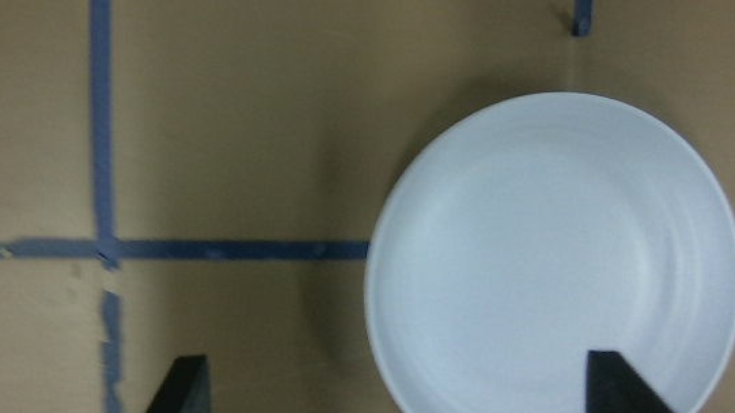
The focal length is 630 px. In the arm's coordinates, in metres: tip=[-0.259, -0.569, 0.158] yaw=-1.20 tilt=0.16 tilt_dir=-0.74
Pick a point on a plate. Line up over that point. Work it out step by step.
Plate: pixel (559, 228)
Where the gripper would land: (324, 240)
Gap right in the picture ≈ 0.127 m
Gap up in the picture ≈ 0.000 m
Picture right, in the arm's axes = (cos(yaw), sin(yaw)) = (cos(-1.20), sin(-1.20)) = (0.362, -0.932)
Picture up, in the arm's axes = (-sin(yaw), cos(yaw)) = (0.932, 0.362)
Move = gap right · picture right + gap up · picture up = 0.127 · (0.362, -0.932) + 0.000 · (0.932, 0.362) = (0.046, -0.118) m
New position = tip + move = (-0.259, -0.569) + (0.046, -0.118) = (-0.213, -0.687) m
Distance to move = √(0.046² + (-0.118)²) = 0.127 m
Lined up already (within 0.02 m)? 0.127 ≥ 0.02, so no
